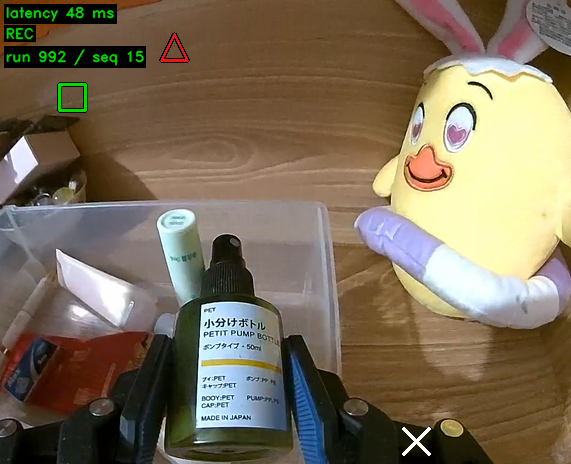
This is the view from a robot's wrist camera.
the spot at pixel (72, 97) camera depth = 0.256 metres
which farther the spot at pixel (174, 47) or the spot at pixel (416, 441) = the spot at pixel (174, 47)
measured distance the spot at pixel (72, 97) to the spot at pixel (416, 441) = 0.358 metres
